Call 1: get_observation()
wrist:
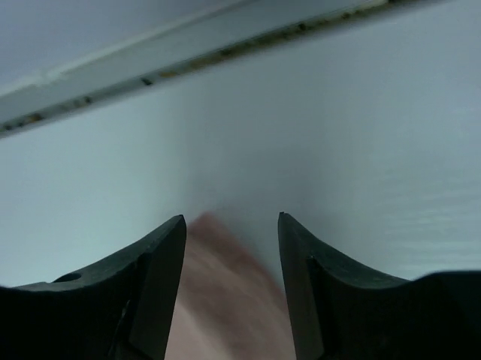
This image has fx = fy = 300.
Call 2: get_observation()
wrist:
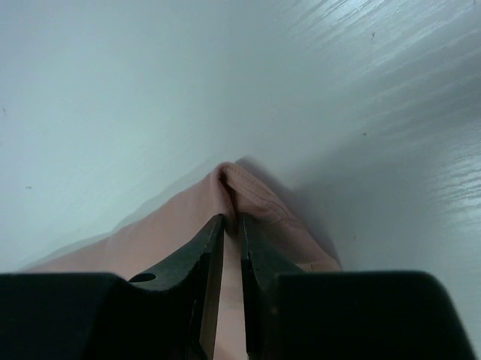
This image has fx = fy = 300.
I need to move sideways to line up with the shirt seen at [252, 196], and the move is one centimetre to the right.
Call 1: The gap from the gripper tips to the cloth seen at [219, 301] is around six centimetres.
